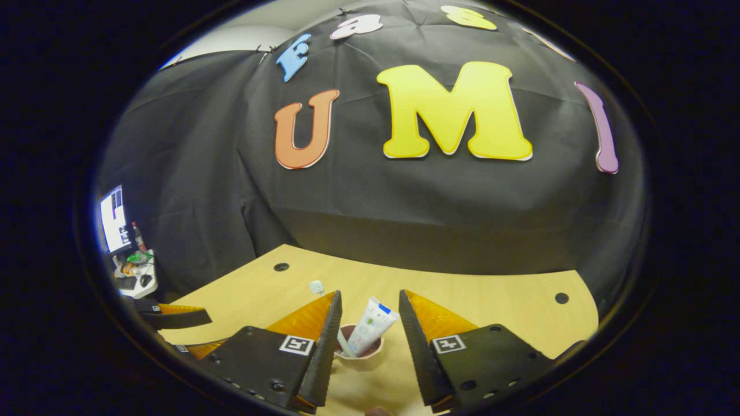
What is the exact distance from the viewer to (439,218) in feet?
1.333

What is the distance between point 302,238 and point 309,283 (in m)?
0.225

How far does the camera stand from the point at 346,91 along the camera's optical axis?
0.430 m

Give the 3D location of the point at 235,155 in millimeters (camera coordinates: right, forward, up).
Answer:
(-619, 636, 303)

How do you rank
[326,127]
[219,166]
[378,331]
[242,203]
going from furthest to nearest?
[242,203] → [219,166] → [326,127] → [378,331]

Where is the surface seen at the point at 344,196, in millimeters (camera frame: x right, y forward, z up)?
(-75, 501, 53)

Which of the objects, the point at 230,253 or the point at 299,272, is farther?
the point at 230,253

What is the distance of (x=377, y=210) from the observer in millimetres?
468

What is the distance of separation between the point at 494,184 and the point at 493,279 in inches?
11.27

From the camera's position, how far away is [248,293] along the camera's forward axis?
0.374 metres

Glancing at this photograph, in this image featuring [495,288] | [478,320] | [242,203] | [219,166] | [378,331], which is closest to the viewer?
[378,331]

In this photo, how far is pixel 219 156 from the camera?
559 millimetres

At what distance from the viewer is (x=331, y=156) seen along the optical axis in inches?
19.47

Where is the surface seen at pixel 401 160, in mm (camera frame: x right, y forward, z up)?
(71, 421, 144)

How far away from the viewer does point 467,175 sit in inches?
14.12

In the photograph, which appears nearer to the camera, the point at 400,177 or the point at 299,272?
the point at 400,177

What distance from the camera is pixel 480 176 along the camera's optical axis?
13.58 inches

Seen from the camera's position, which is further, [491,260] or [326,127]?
[326,127]

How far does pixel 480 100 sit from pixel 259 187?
2.620 feet

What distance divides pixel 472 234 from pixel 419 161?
9.04 inches

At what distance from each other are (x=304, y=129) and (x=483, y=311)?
745mm

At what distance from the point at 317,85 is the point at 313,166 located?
0.330 metres

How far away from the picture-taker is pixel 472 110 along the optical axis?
0.310 m
